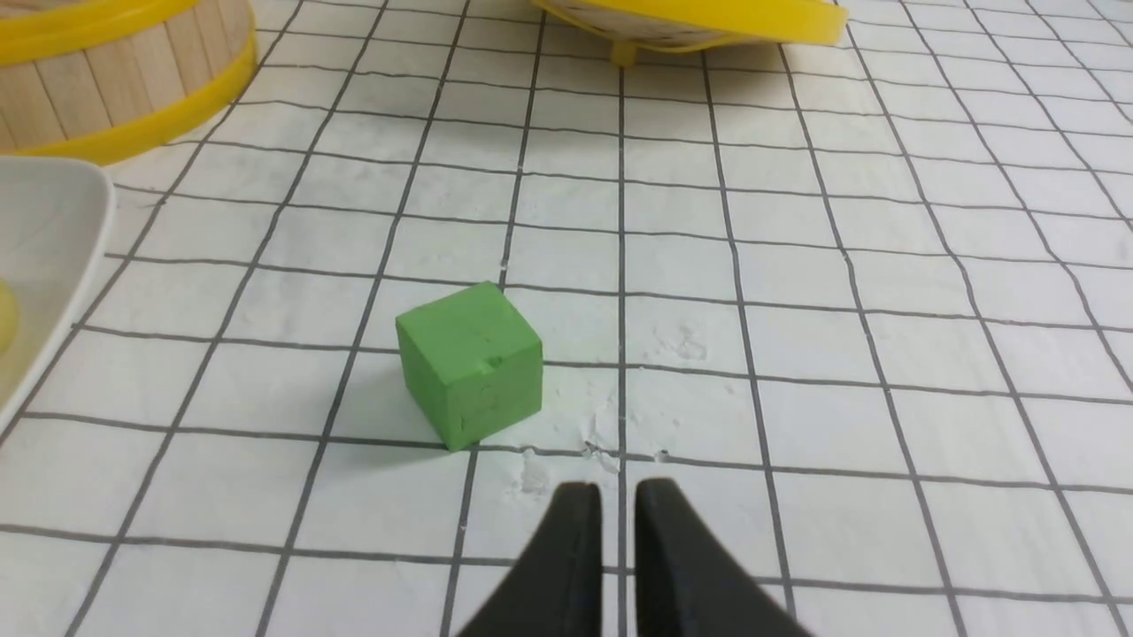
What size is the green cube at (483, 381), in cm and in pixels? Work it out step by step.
Real size ~ 4.7 cm
Edges: (440, 298), (507, 427)
Apparent size = sqrt((507 - 440)**2 + (427 - 298)**2) = 145 px
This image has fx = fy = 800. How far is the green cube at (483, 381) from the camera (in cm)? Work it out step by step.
Depth = focal length * real size / apparent size = 800 * 4.7 / 145 = 25.9 cm
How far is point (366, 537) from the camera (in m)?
0.24
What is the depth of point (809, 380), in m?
0.29
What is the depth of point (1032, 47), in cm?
50.1
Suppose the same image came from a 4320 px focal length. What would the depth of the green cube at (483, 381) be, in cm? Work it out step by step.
Depth = focal length * real size / apparent size = 4320 * 4.7 / 145 = 140.0 cm
